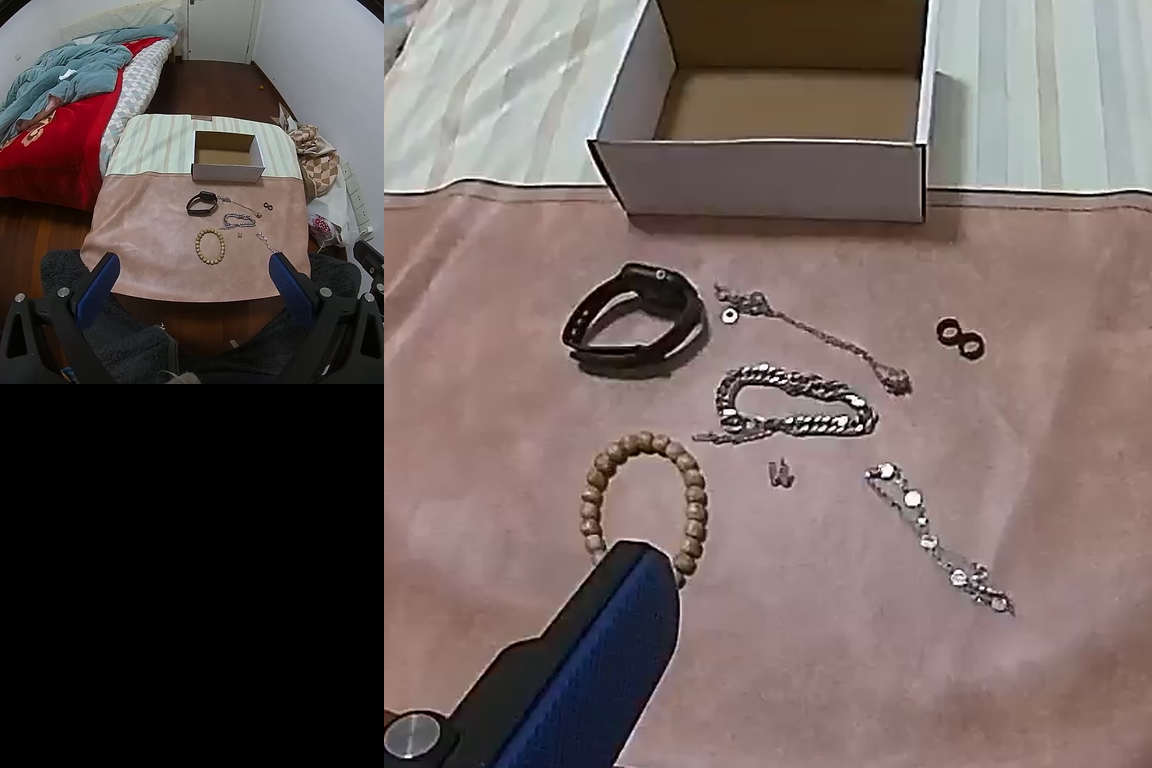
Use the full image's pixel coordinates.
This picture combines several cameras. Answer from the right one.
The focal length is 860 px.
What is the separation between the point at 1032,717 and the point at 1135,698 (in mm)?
49

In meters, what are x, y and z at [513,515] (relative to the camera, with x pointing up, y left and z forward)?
(-0.071, 0.141, 0.449)

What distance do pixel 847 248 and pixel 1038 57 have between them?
189 millimetres

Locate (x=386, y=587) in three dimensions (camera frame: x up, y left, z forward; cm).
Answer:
(-11.4, 22.2, 44.5)

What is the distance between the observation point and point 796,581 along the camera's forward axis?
16.17 inches

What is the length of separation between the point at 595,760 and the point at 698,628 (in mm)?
326

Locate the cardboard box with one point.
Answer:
(774, 119)

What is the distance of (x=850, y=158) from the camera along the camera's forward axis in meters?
0.43

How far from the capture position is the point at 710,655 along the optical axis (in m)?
0.41

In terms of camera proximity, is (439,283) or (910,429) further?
(439,283)

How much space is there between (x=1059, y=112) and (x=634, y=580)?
472 mm

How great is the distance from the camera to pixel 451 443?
0.47 m

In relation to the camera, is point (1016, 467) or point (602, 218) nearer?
point (1016, 467)

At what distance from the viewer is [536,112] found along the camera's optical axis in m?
0.56

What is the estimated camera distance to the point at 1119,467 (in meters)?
0.40

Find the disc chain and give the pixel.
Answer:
(915,501)

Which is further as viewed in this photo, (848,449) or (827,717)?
(848,449)

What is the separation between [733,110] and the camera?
52.9 centimetres

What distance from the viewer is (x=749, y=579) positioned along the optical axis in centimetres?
41.5
